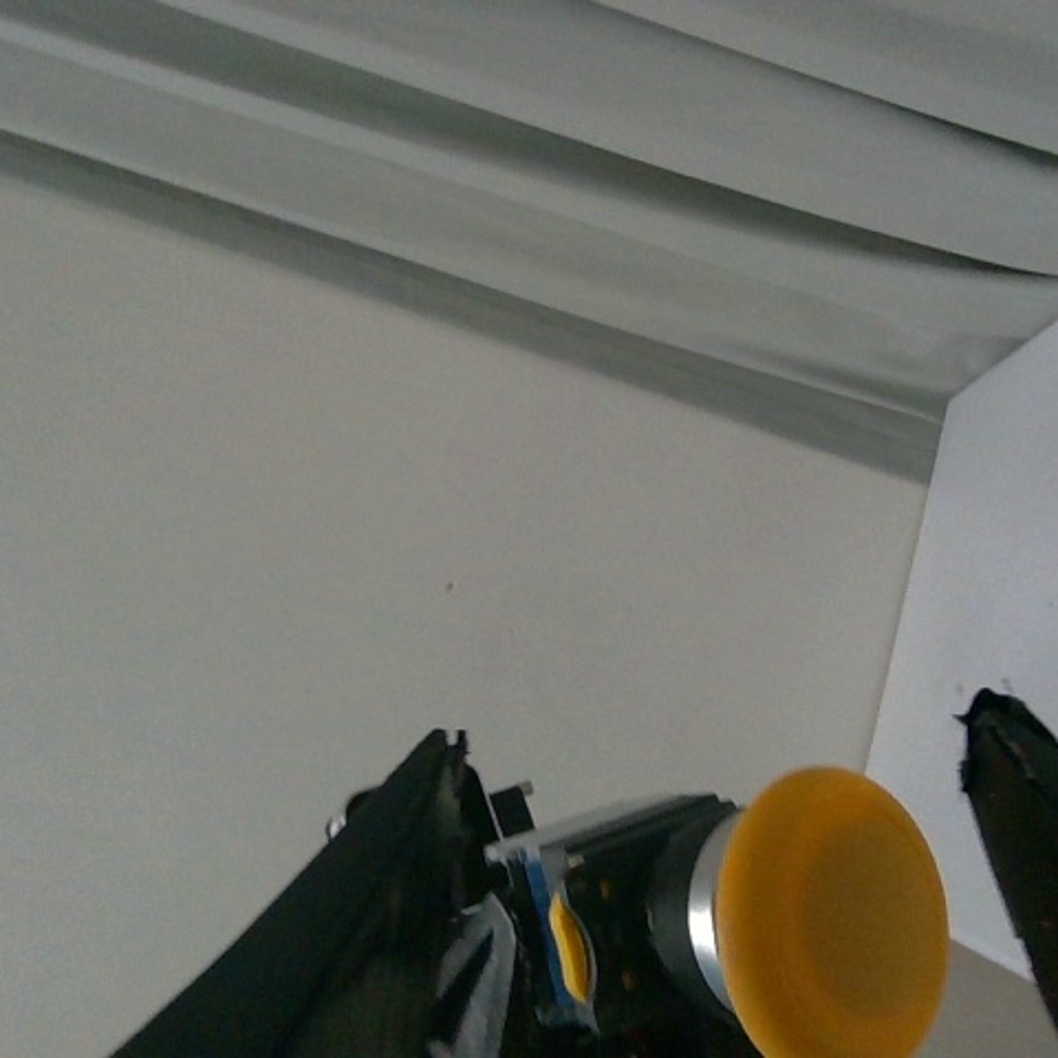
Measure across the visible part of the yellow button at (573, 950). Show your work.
True span ~ 1.4 cm
Edge pixels: (559, 893), (586, 1002)
Apparent span = sqrt((586 - 559)**2 + (1002 - 893)**2) = 112 px
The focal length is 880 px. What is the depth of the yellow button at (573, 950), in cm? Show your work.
Distance = focal length * true span / apparent span = 880 * 1.4 / 112 = 11.0 cm
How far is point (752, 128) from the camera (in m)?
0.539
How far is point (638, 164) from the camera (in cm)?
61.2
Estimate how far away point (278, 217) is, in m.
0.837
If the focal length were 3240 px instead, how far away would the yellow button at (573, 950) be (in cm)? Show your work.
Distance = focal length * true span / apparent span = 3240 * 1.4 / 112 = 40.5 cm
